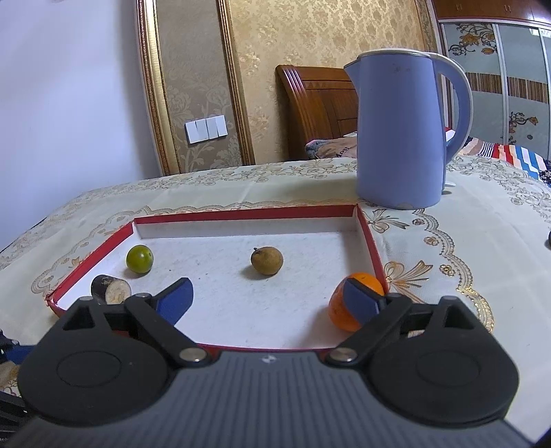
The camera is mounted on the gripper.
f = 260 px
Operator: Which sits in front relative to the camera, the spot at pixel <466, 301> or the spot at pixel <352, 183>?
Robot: Going with the spot at pixel <466, 301>.
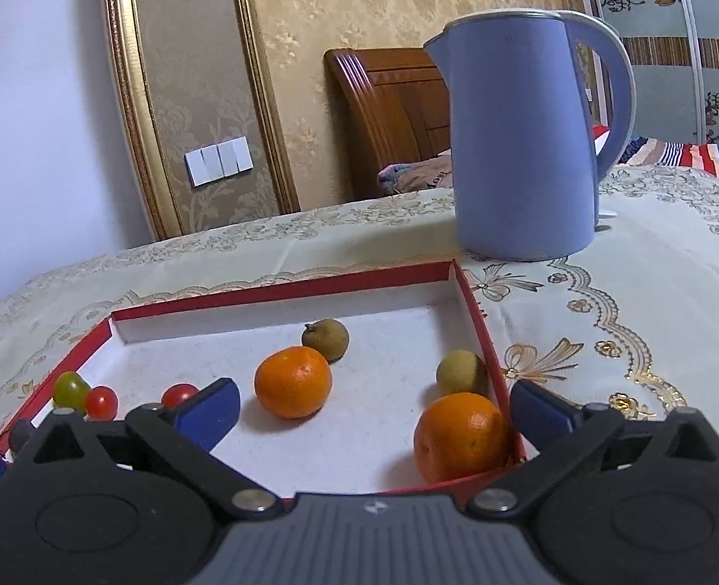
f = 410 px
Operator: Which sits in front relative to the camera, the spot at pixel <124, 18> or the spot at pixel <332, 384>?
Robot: Going with the spot at pixel <332, 384>.
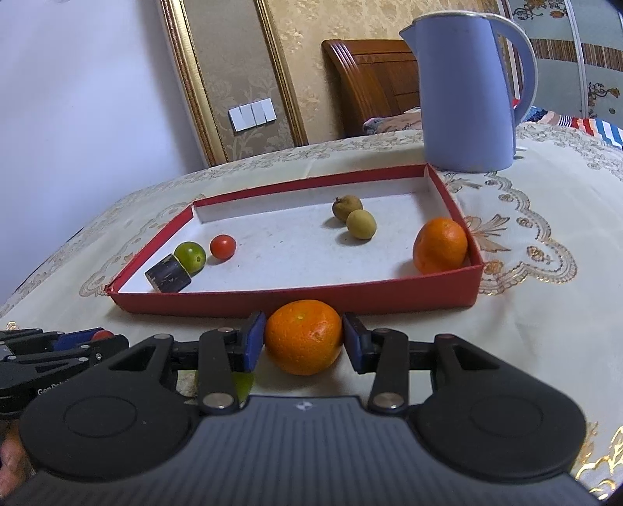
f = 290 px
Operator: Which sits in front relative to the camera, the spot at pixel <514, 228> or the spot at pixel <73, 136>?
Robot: Going with the spot at pixel <514, 228>.
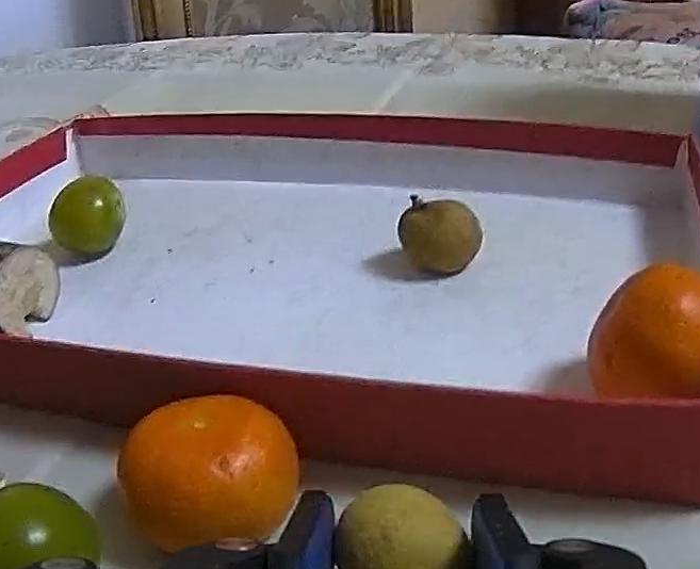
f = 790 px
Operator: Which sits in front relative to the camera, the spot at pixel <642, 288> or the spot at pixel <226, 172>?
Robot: Going with the spot at pixel <642, 288>.
